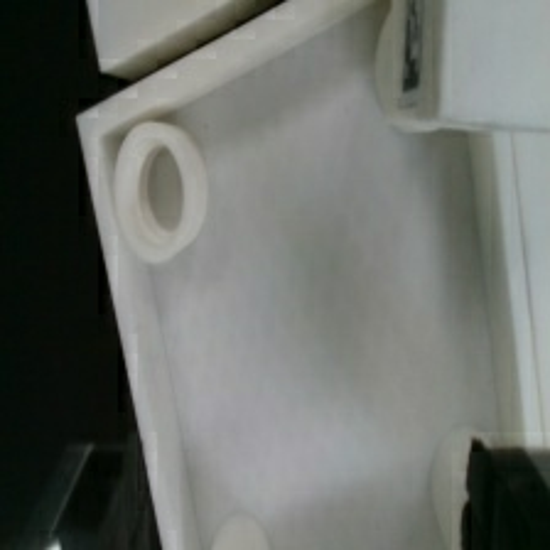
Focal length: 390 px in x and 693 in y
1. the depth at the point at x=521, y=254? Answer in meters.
Roughly 0.150m.
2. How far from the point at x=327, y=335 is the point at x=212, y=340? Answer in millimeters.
57mm or so.
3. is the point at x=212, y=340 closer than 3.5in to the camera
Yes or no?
No.
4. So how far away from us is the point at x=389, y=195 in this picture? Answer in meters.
About 0.177m from the camera.
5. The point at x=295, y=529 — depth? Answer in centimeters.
19.7cm from the camera.
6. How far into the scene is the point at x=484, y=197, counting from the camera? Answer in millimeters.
163mm, roughly.
